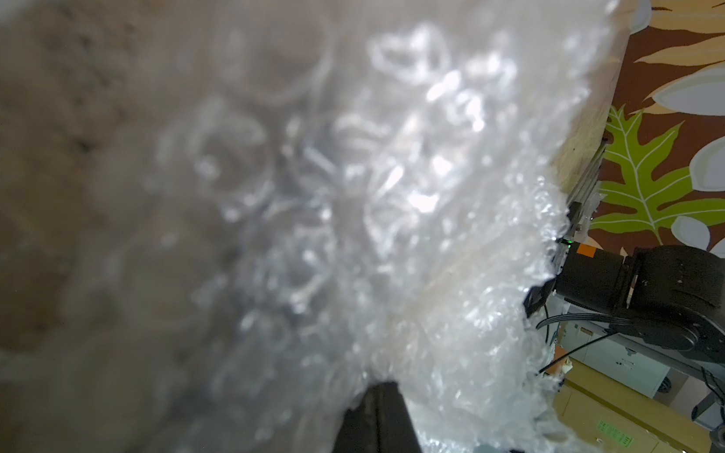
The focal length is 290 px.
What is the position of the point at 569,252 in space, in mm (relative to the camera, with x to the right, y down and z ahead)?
(240, 27, 333)

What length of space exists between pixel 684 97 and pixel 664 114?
0.028 m

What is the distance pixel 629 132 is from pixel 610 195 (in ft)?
0.359

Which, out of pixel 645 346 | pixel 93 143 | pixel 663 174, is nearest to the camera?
pixel 93 143

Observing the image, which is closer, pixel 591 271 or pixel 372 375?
pixel 372 375

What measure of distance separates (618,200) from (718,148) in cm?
13.8

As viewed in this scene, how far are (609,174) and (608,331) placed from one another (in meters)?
0.329

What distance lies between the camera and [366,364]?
9.8 centimetres

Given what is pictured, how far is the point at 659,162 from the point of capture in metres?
0.457

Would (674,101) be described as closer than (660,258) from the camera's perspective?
No

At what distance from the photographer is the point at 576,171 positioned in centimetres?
35.8

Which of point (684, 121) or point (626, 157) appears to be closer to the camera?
point (684, 121)

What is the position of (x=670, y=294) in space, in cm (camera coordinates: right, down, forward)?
(27.7, 5.7, 25.7)

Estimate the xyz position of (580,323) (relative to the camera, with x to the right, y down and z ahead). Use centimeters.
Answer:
(37.2, 15.4, 49.5)

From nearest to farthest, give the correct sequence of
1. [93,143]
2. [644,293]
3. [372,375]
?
[93,143] < [372,375] < [644,293]

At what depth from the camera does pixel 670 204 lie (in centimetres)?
47.0

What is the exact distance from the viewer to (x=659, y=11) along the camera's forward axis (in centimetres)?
38.7

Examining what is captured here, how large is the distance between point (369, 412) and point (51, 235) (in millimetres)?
69

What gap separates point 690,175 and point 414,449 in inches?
25.25

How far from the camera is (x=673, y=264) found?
27.0cm

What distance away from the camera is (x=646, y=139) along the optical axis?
0.456 meters

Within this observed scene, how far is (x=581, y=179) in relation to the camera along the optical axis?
40.4 cm

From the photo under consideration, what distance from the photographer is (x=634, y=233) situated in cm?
52.4
